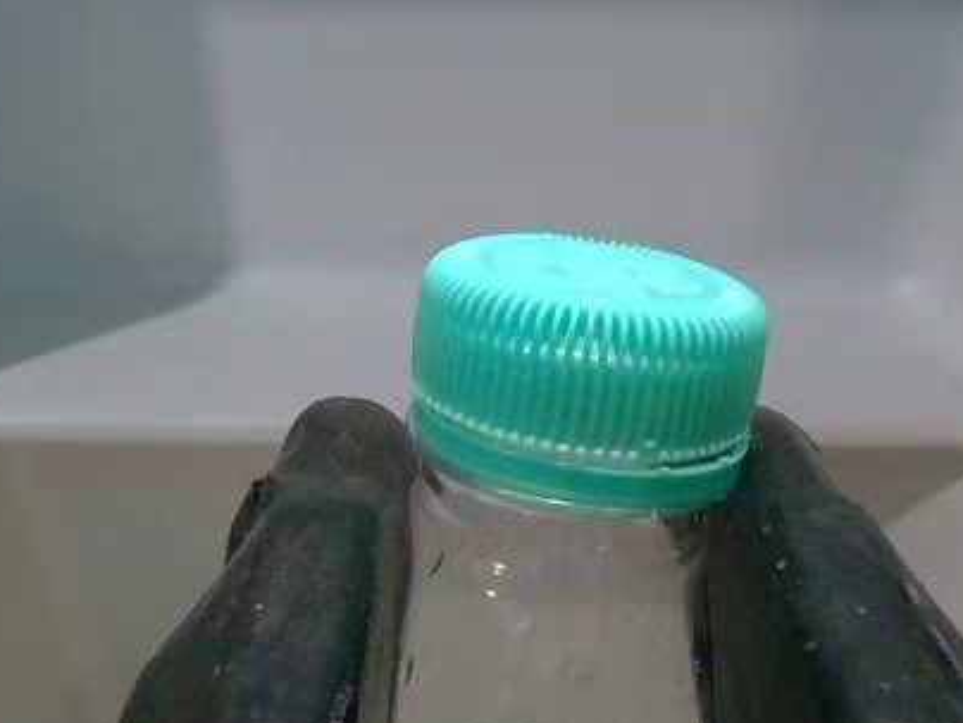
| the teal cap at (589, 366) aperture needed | 2.9 centimeters |
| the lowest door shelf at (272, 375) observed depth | 25.3 centimeters |
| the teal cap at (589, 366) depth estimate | 7.2 centimeters |
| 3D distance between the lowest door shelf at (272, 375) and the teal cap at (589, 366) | 19.1 centimeters |
